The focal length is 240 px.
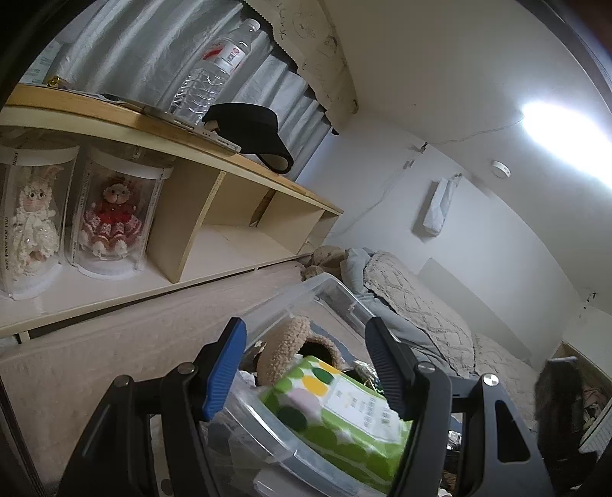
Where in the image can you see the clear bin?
[337, 294]

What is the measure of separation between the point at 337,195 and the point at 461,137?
0.790 m

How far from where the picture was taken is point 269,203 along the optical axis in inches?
42.89

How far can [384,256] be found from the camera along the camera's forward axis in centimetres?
106.7

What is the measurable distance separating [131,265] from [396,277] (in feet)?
3.015

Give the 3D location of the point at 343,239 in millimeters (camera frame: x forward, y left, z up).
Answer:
(1352, -231, 126)

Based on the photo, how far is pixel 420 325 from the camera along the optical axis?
0.832m

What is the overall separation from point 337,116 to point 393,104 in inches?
12.77

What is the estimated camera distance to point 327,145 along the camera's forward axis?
1.317 m

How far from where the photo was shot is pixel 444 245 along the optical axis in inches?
45.72

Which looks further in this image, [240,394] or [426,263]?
[426,263]

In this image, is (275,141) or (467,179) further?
(467,179)

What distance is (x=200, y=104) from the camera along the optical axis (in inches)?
11.29

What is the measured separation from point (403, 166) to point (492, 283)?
884mm

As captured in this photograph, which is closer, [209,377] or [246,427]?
[209,377]

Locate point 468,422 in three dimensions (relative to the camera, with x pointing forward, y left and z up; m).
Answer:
(0.052, -0.058, -0.057)

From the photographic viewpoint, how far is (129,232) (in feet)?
1.133

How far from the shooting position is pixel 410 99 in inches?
32.63
